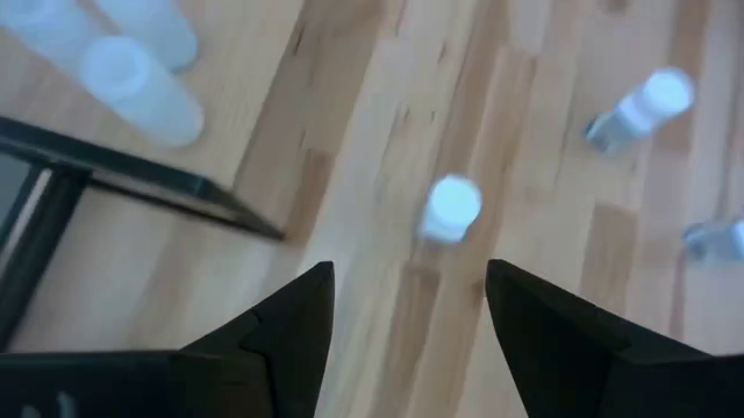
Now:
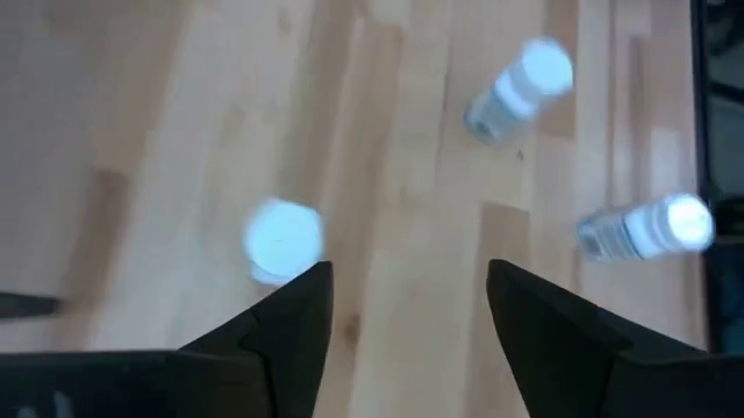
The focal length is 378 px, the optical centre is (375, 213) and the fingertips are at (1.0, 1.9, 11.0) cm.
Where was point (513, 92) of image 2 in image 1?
[634, 112]
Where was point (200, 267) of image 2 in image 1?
[373, 226]
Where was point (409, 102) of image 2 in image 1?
[539, 117]
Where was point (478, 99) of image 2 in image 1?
[600, 117]
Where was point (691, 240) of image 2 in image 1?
out of view
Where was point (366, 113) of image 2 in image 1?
[503, 123]
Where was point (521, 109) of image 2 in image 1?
[639, 128]
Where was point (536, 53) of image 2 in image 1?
[659, 83]
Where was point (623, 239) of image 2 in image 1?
[730, 245]
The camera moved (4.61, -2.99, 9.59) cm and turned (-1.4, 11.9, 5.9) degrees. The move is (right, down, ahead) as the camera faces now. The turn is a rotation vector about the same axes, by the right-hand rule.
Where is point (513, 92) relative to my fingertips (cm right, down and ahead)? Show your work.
In image 1: (634, 112)
Lens distortion: small, but the point shifts too little to triangulate reliably
Depth ≈ 26.8 cm
Right of the camera = (x − centre x) × depth / focal length = (513 − 375) × 26.8 / 378 = 9.8 cm
Down from the camera = (y − centre y) × depth / focal length = (92 − 213) × 26.8 / 378 = -8.6 cm
Offset = (right, down, depth) − fingertips = (9.8, -8.6, 26.8) − (1.0, 1.9, 11.0) = (8.8, -10.5, 15.8) cm
Between the fingers? no
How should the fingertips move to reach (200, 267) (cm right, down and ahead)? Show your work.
In image 1: (373, 226)
Lens distortion: small
Corrected for the turn = (373, 226) rotated by (1.4, -11.9, -5.9) degrees = (294, 221)
Parallax in x = 294 − 200 = 94 px
Pixels from centre = 294 − 375 = -81 px
Depth = (focal length × move right − pixels from centre × move ahead) / parallax = (378 × 4.61 − (-81) × 9.59) / 94 = (1742.58 − (-776.79)) / 94 = 2519.37 / 94 = 26.8 cm
Right of the camera = (x − centre x) × depth / focal length = (200 − 375) × 26.8 / 378 = -12.4 cm
Down from the camera = (y − centre y) × depth / focal length = (267 − 213) × 26.8 / 378 = 3.8 cm
Offset = (right, down, depth) − fingertips = (-12.4, 3.8, 26.8) − (1.0, 1.9, 11.0) = (-13.4, 1.9, 15.8) cm
Between the fingers? no
